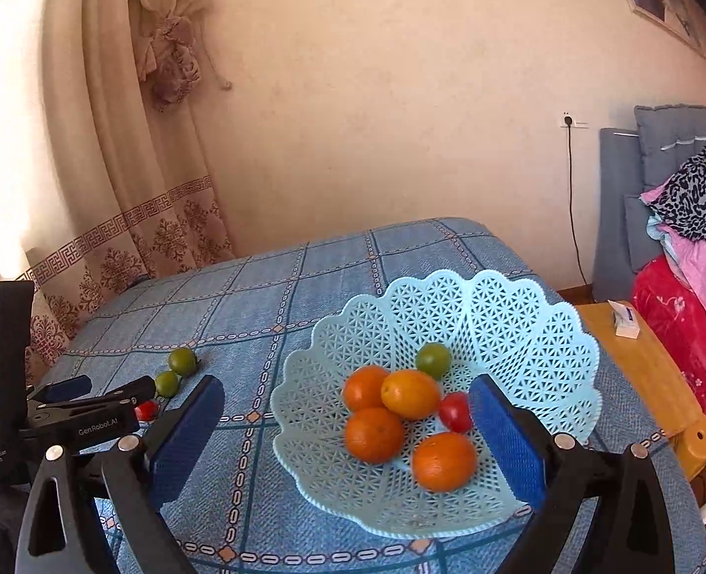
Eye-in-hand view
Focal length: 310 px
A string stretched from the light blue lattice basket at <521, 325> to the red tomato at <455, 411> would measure 9.3 cm.
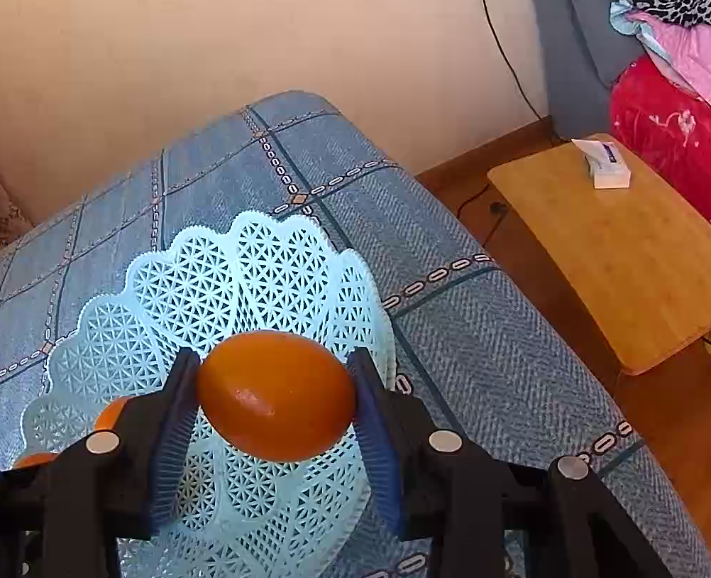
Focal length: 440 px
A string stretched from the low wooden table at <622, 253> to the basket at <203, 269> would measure 78.0 cm.
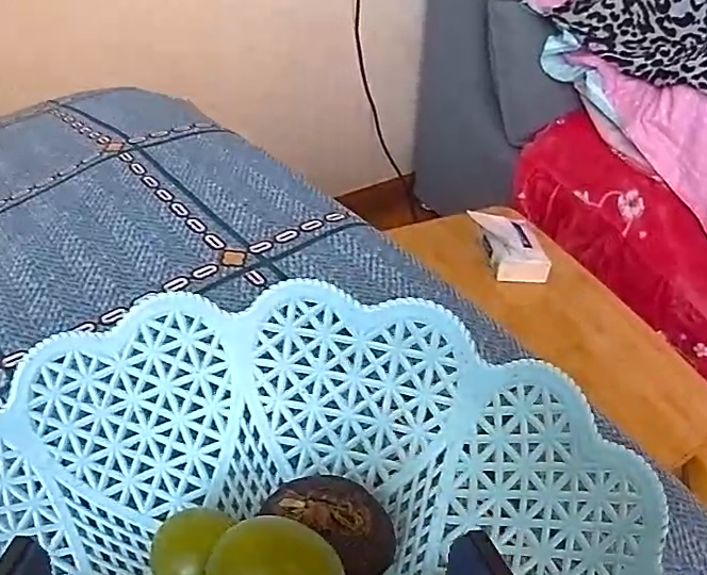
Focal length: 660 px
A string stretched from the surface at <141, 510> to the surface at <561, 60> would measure 129.9 cm.
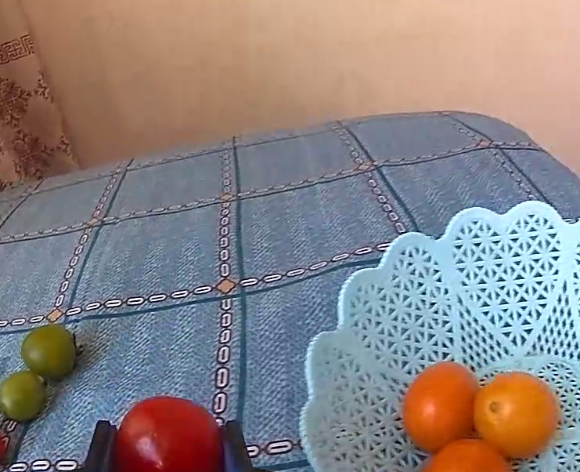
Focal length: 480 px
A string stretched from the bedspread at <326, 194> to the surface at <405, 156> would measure 9.6 cm.
